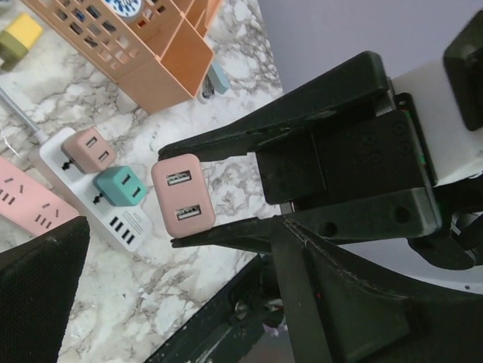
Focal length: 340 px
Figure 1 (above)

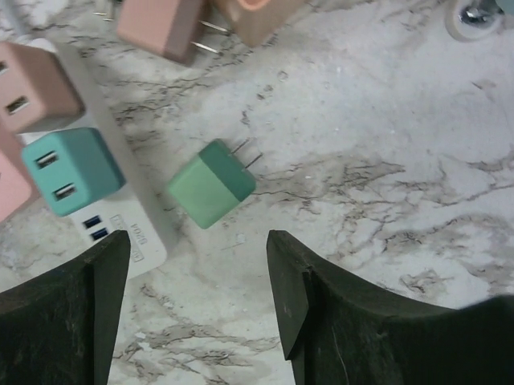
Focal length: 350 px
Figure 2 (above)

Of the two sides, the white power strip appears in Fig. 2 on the left.
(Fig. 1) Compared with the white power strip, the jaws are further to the right in the image.
